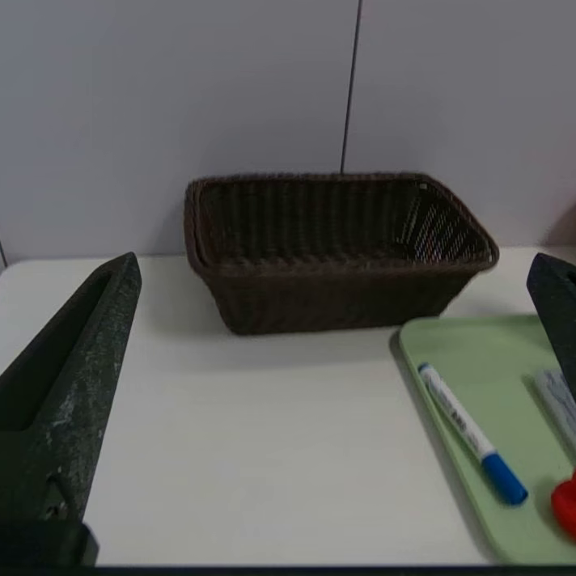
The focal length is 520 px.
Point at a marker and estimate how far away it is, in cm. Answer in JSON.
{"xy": [509, 488], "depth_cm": 38.1}
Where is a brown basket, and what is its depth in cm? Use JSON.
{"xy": [326, 251], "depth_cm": 64.3}
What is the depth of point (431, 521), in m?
0.374
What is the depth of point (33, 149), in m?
0.555
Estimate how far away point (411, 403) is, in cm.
46.4
